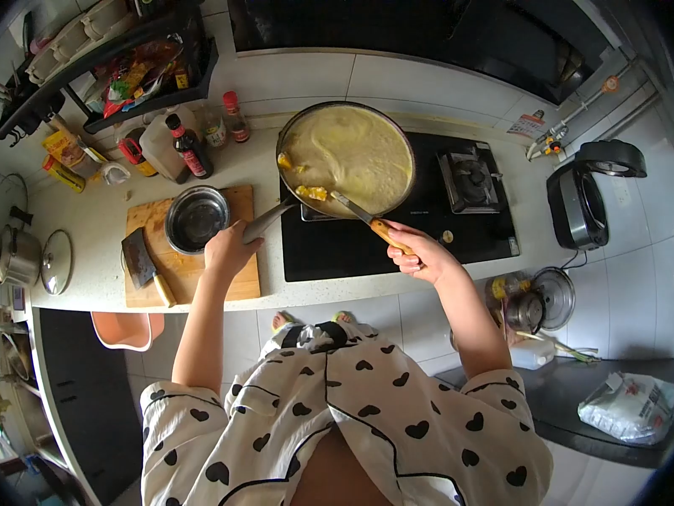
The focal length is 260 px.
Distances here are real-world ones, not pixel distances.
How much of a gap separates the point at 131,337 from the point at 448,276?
37.44 inches

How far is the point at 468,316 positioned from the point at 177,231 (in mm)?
658

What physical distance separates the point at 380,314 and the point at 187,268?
1.016m

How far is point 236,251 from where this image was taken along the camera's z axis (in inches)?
15.59

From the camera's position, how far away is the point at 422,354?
1317 mm

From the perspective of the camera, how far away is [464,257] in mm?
704

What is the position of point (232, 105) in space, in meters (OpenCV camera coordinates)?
(-0.247, -0.354, 0.511)

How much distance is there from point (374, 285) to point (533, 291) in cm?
104.6

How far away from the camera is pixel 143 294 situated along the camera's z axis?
527 mm

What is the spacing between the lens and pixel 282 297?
0.610 m

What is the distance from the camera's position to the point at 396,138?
22.13 inches

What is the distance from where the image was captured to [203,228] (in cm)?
59.6

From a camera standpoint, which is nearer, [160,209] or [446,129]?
[160,209]

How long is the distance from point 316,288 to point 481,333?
0.400m

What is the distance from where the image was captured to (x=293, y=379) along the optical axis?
1.001 ft

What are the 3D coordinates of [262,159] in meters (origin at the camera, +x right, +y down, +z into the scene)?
(-0.210, -0.263, 0.675)

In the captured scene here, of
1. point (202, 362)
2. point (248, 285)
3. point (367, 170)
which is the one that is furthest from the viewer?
point (248, 285)

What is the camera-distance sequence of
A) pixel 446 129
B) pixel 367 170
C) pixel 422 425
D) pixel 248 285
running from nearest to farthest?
pixel 422 425, pixel 367 170, pixel 248 285, pixel 446 129

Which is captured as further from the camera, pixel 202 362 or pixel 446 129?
pixel 446 129

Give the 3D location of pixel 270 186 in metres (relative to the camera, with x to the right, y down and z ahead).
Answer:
(-0.175, -0.178, 0.659)

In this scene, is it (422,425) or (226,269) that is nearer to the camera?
(422,425)

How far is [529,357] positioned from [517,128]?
99.5 centimetres

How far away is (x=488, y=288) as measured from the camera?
56.38 inches
